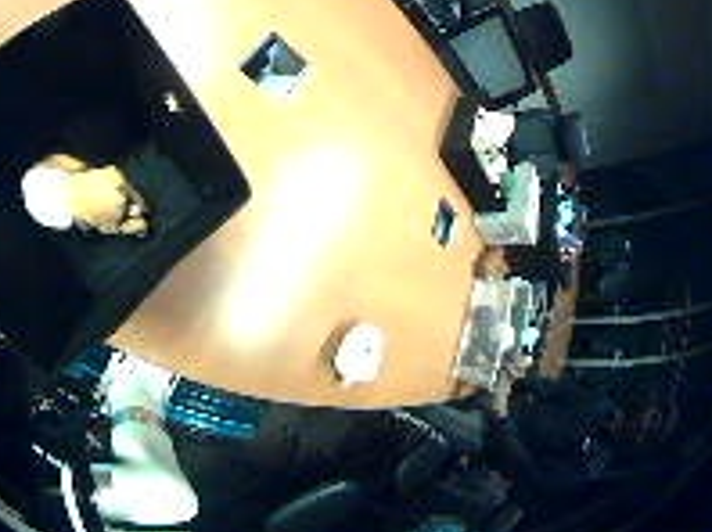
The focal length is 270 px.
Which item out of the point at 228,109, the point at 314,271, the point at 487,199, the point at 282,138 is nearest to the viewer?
the point at 228,109

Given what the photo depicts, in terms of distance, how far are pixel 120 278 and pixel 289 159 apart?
0.417 meters

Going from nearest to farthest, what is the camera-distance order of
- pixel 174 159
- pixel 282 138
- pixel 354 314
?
pixel 174 159, pixel 282 138, pixel 354 314

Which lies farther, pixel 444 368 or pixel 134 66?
pixel 444 368

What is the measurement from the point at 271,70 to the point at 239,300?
20.68 inches

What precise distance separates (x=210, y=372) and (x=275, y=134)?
1.734 feet

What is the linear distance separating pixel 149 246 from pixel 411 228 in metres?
0.710

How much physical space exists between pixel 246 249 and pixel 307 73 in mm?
461

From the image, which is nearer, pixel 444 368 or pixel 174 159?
pixel 174 159

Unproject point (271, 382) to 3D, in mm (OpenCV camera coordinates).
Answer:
(-178, 277, 618)

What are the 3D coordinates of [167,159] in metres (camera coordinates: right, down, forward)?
(-0.346, -0.166, 0.394)

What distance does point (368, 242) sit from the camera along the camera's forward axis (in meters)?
0.746

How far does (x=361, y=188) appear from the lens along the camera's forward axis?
2.326 ft

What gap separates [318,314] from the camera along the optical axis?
670 mm

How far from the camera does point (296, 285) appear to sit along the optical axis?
0.622 meters

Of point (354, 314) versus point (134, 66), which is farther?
point (354, 314)

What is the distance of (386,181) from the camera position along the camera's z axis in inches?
30.20

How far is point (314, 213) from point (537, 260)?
1.152 meters

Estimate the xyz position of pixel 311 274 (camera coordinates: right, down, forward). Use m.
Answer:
(-0.102, 0.023, 0.643)

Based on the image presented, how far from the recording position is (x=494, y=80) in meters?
2.305

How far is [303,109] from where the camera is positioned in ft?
1.840

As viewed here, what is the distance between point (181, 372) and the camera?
486mm

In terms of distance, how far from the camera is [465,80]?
2.039 metres
